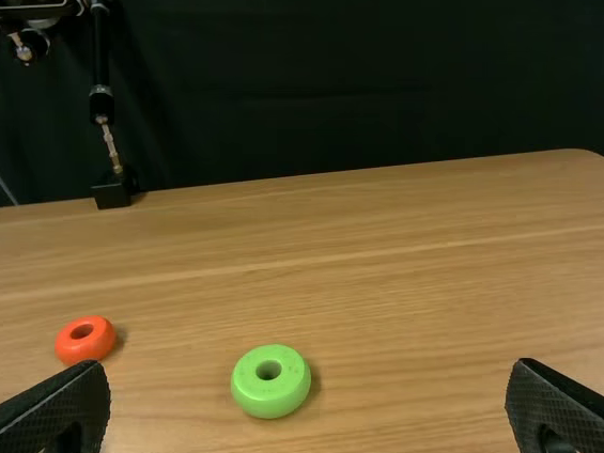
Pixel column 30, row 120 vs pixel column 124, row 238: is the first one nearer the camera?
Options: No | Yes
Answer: No
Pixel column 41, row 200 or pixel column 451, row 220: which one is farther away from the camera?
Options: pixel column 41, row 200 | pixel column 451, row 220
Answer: pixel column 41, row 200
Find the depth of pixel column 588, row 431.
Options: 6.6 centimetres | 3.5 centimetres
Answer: 6.6 centimetres
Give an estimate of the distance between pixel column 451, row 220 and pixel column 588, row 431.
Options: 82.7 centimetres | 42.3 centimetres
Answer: 42.3 centimetres
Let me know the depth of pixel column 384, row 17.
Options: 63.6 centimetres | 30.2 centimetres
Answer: 63.6 centimetres
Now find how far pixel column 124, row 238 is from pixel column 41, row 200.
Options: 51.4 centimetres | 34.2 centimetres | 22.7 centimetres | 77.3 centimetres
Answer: 34.2 centimetres
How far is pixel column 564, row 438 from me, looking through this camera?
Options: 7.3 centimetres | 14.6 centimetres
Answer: 7.3 centimetres
